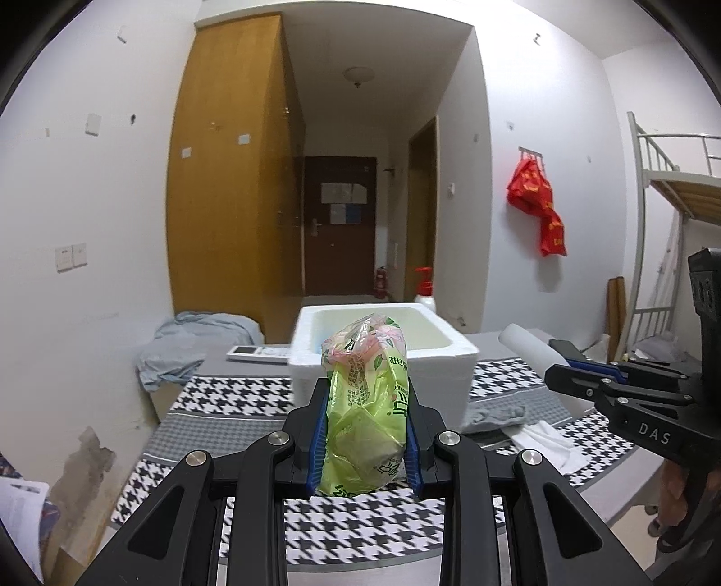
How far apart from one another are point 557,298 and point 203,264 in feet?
7.450

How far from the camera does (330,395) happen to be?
0.337 ft

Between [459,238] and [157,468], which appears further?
[459,238]

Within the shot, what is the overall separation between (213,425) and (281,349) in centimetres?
26.0

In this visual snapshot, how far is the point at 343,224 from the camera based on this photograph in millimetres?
3816

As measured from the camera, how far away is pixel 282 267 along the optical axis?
7.188ft

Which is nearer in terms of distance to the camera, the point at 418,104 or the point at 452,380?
the point at 452,380

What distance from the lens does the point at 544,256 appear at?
1.423 metres

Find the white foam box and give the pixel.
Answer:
[444,377]

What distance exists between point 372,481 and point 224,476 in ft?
0.175

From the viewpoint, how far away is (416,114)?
2.298 metres

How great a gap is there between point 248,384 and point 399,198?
3.153 m

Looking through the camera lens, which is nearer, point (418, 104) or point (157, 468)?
point (157, 468)

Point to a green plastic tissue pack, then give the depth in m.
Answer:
(364, 405), 0.095 m

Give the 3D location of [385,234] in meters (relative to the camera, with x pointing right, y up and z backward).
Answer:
(0.328, 1.155, -3.930)

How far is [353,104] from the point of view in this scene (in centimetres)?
268.8

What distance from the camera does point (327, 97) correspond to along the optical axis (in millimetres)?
2456

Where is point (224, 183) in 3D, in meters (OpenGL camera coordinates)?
(-0.740, 0.701, -1.238)

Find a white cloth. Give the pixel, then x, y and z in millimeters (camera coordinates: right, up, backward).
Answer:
(545,442), at (257, -180, -297)

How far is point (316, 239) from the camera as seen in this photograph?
3.828m

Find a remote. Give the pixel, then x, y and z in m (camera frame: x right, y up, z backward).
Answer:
[257, 354], at (-0.223, -0.086, -0.556)
